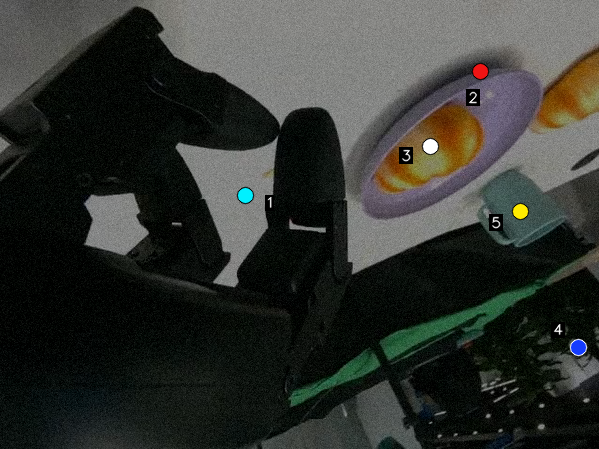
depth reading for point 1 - 31.1 centimetres
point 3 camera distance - 30.6 centimetres
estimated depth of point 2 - 28.4 centimetres
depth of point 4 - 367.7 centimetres
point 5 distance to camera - 50.8 centimetres
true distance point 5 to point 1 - 40.5 centimetres
